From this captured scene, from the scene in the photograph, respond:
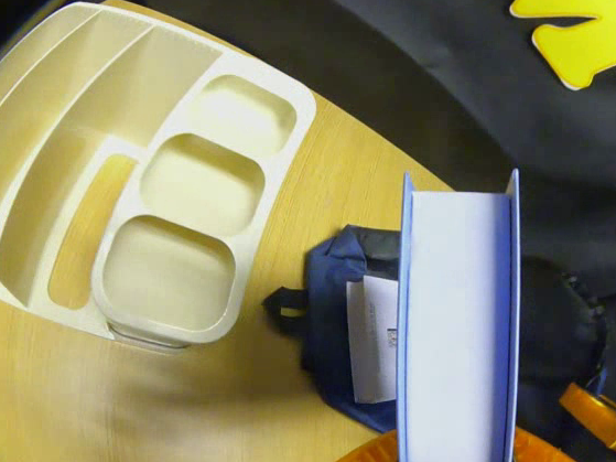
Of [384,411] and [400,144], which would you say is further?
[400,144]

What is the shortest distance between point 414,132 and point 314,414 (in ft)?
1.75

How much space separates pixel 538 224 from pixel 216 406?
711 mm

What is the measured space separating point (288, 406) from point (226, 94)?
36.0cm

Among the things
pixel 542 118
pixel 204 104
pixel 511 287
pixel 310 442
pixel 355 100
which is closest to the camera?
pixel 511 287

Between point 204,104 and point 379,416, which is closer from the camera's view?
point 204,104

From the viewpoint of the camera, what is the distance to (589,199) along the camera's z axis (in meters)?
0.53

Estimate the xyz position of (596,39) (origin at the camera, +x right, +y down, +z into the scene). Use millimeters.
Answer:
(332, -333, 290)

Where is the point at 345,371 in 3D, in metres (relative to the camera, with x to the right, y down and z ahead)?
(0.035, 0.186, 0.385)

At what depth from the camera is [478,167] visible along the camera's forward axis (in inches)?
24.09

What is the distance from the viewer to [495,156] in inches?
22.35

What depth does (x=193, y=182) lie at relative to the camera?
24.8cm

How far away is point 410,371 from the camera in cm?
10.3

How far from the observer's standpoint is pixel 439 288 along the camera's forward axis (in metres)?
0.11

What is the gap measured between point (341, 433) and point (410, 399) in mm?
344

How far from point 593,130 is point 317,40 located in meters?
0.48

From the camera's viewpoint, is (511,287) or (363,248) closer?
(511,287)

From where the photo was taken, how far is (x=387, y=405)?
36.1cm

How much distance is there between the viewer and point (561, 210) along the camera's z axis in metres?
0.59

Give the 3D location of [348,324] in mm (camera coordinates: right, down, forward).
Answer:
(46, 127, 407)

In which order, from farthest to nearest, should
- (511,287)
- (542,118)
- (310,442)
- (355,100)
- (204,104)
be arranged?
(355,100) > (542,118) > (310,442) > (204,104) > (511,287)

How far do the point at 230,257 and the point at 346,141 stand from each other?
0.40m

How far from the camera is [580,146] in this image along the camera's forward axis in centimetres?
45.7
